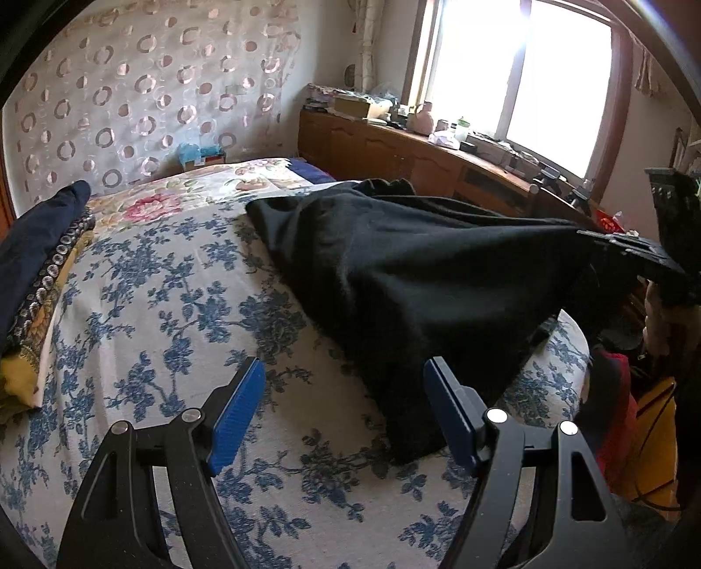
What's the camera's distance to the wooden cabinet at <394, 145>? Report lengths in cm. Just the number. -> 138.0
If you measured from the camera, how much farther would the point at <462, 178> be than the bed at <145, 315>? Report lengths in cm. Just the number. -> 98.7
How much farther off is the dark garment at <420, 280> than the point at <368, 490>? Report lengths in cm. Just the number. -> 6.8
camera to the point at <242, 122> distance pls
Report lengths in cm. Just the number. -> 161.0
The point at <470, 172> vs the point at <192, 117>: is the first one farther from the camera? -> No
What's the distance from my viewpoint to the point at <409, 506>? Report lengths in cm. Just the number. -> 11.8
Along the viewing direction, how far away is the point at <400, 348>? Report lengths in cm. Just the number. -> 15.9
